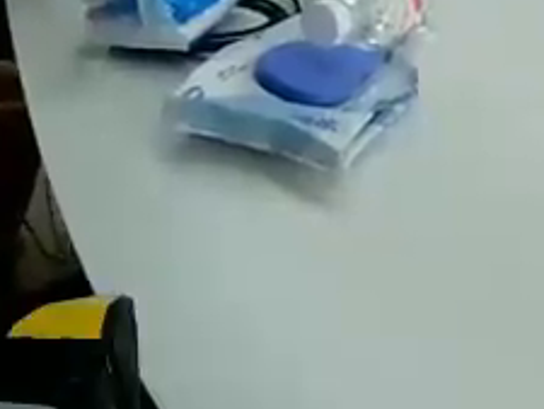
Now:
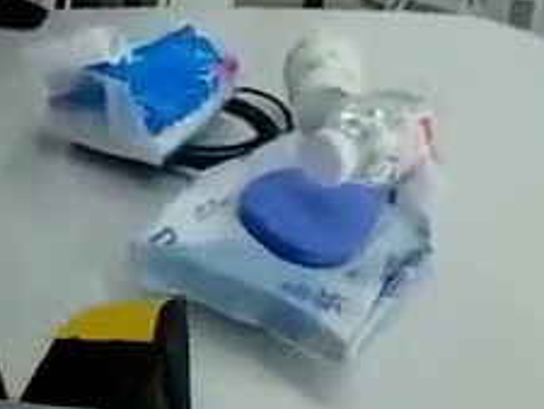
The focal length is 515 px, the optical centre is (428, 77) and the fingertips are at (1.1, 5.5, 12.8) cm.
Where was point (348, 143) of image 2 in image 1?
[343, 9]
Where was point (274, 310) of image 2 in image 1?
[281, 134]
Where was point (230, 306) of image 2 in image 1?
[246, 136]
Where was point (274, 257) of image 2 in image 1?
[283, 101]
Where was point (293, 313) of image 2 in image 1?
[296, 133]
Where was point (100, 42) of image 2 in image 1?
out of view
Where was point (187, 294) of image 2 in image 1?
[211, 132]
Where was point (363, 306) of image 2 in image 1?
[355, 127]
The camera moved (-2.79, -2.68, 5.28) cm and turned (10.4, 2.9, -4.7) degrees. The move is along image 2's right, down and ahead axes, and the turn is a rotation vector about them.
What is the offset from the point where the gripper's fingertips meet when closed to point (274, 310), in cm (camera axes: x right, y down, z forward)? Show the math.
Same point in image 1: (281, 134)
Lens distortion: too large to triangulate
Estimated depth ≈ 18.1 cm
Right of the camera ≈ -6.1 cm
Down from the camera ≈ 9.2 cm
Offset = (right, down, depth) - fingertips = (-6.1, 9.2, 18.1) - (1.1, 5.5, 12.8) = (-7.2, 3.7, 5.3) cm
Is that point where the fingertips would close? no
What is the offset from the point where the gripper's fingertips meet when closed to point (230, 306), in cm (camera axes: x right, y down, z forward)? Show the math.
Same point in image 1: (246, 136)
Lens distortion: too large to triangulate
Estimated depth ≈ 18.5 cm
Right of the camera ≈ -8.1 cm
Down from the camera ≈ 9.4 cm
Offset = (right, down, depth) - fingertips = (-8.1, 9.4, 18.5) - (1.1, 5.5, 12.8) = (-9.2, 3.9, 5.7) cm
Is that point where the fingertips would close? no
